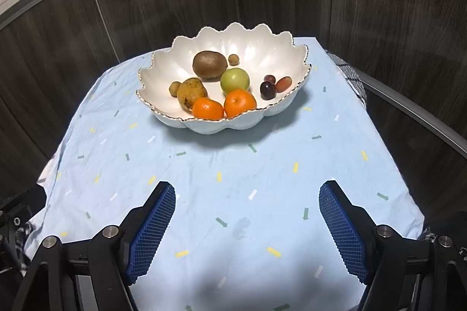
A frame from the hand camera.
1. If I'm looking through this camera, how far away is the green apple?
[A] 17.1 cm [B] 35.3 cm
B
2. Let me know the depth of the blue cloth.
[A] 4.5 cm [B] 19.0 cm [C] 38.8 cm [D] 9.3 cm
B
3. Edge to edge, how wide is the kiwi at column 208, row 64?
[A] 11.2 cm [B] 20.3 cm [C] 3.5 cm [D] 6.2 cm
D
4. Using depth, how far is the kiwi at column 208, row 64 from the green apple at column 234, row 78?
[A] 7.2 cm [B] 5.1 cm
A
